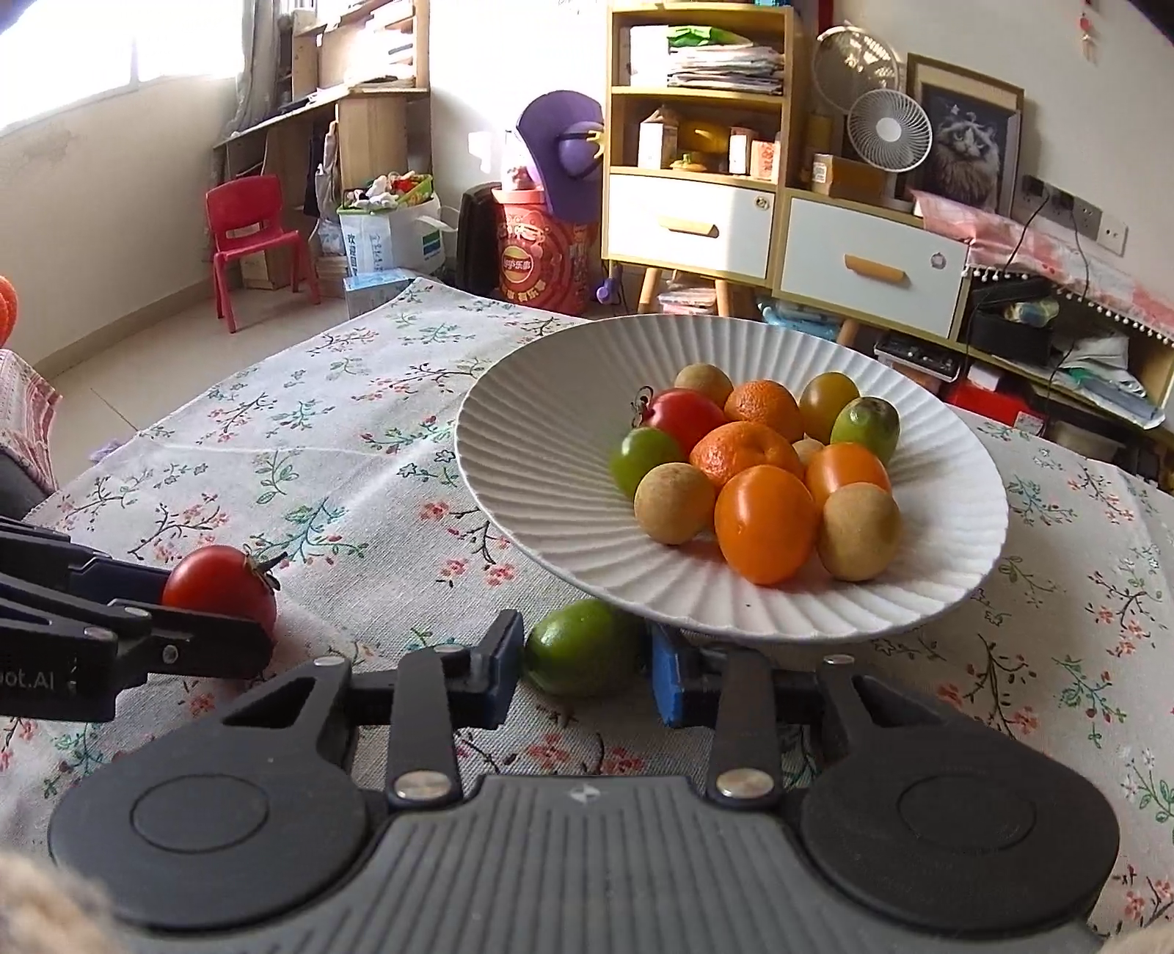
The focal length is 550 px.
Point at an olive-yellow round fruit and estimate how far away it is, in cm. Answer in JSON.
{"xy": [674, 494], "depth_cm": 16.6}
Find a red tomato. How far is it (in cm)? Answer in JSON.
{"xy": [221, 581], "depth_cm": 13.9}
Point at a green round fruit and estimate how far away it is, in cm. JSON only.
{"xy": [585, 650], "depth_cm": 13.0}
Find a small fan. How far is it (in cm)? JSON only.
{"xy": [890, 133], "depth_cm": 79.0}
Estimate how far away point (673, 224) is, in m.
1.031
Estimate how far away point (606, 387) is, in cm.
24.9
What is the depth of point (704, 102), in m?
0.908
